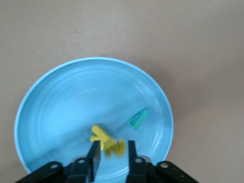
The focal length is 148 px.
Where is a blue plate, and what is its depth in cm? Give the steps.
Position in the image: (57, 110)
Edges: (19, 107), (172, 131)
Span in the image = √((172 - 19)² + (131 - 107)²) = 155 px
Physical span ≈ 19.3 cm
Distance from the camera = focal length × physical span / span in the image = 148 × 19.3 / 155 = 18.4 cm
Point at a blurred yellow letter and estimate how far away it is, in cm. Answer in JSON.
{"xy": [114, 146], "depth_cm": 15.3}
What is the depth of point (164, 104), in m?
0.20
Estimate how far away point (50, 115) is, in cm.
19.0
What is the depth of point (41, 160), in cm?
19.1
